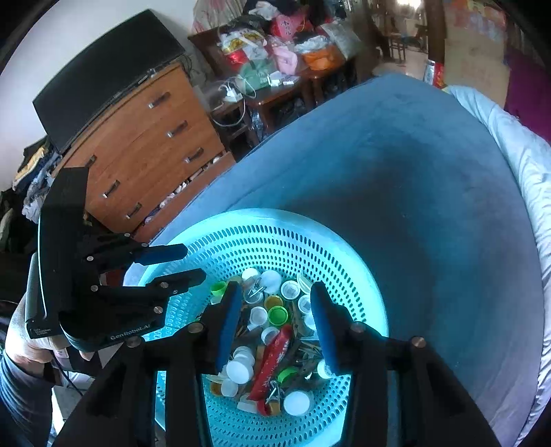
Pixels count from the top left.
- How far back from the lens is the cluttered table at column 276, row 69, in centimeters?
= 107
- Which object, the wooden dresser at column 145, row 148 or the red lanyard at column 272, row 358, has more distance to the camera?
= wooden dresser
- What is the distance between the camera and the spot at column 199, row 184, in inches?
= 44
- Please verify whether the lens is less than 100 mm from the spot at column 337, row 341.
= yes
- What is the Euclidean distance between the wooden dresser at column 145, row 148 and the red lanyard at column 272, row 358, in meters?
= 1.00
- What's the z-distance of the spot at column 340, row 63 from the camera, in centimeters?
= 109
